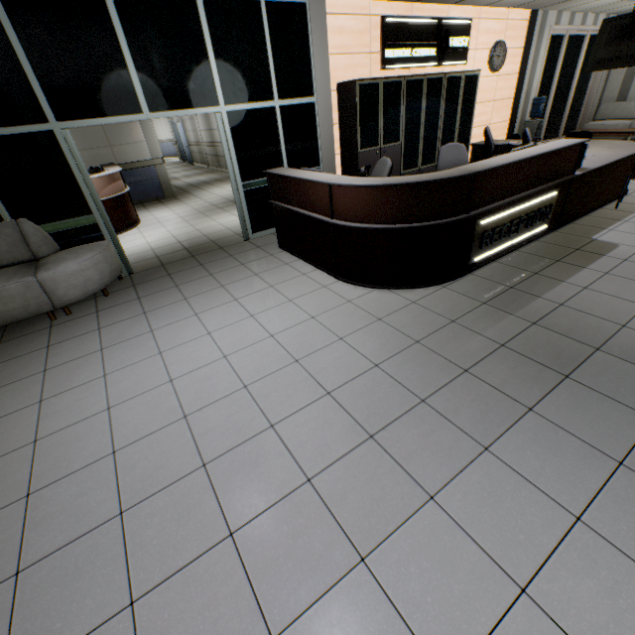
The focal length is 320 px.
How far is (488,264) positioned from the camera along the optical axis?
4.07 meters

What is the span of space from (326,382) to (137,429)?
1481 millimetres

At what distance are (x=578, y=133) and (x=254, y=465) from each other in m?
9.76

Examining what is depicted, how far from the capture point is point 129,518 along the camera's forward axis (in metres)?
1.84

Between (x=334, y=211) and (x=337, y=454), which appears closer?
(x=337, y=454)

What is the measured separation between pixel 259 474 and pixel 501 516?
53.8 inches

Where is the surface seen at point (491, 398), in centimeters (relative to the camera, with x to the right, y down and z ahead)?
(126, 59, 230)

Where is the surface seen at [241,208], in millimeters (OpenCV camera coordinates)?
(-1330, -1903, 5562)

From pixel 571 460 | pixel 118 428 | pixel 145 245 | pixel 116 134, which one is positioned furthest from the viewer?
pixel 116 134

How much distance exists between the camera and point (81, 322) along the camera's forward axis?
152 inches

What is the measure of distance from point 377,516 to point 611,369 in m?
2.14

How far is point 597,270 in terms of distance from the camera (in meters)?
3.67

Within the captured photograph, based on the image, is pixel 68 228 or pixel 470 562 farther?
pixel 68 228

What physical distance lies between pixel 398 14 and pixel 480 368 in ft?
21.6

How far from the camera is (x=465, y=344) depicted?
2.82 metres

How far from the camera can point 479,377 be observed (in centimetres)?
248

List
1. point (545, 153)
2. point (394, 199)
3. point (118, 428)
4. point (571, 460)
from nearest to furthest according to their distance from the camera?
point (571, 460)
point (118, 428)
point (394, 199)
point (545, 153)

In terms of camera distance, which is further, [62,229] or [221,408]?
[62,229]

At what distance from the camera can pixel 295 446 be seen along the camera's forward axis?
6.98 feet

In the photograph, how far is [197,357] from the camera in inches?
120

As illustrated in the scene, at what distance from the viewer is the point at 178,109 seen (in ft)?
14.7

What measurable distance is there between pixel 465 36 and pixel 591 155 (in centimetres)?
370

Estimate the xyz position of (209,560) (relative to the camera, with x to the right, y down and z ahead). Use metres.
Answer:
(-0.55, 1.24, 1.63)
